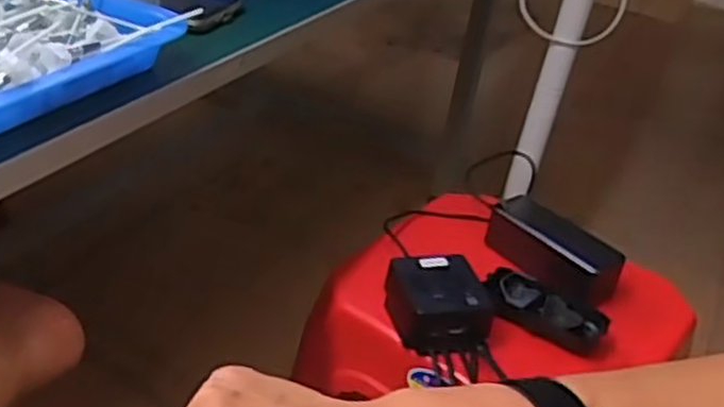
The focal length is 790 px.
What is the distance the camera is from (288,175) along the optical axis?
1689mm

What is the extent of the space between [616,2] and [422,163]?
3.229 ft

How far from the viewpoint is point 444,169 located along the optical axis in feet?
6.05

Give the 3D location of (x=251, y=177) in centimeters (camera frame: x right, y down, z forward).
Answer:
(-23.7, -5.5, 166.0)

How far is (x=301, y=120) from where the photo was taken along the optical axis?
1689 millimetres

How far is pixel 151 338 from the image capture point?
1.31 meters

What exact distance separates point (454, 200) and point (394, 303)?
206 millimetres

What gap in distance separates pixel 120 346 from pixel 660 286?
2.757 ft

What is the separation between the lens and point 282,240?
1690 mm

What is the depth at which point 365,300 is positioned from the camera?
2.414 ft

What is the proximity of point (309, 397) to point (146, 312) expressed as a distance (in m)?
1.06

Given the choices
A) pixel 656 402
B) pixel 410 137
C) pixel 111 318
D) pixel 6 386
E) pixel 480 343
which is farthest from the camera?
pixel 410 137

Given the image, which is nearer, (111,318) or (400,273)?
(400,273)

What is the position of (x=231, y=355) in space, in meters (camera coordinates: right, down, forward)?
(-0.228, 0.262, 1.366)

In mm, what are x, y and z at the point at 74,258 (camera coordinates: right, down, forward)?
(-479, 92, 1282)

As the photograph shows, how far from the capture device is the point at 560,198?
203.5cm

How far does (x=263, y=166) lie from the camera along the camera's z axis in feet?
5.47

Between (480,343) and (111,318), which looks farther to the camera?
(111,318)

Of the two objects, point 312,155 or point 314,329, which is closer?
point 314,329

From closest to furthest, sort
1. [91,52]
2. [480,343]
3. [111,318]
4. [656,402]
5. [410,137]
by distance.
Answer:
[656,402] → [91,52] → [480,343] → [111,318] → [410,137]

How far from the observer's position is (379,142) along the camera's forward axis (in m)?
1.79

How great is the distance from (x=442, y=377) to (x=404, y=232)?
0.21 meters

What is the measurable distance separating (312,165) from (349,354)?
991 millimetres
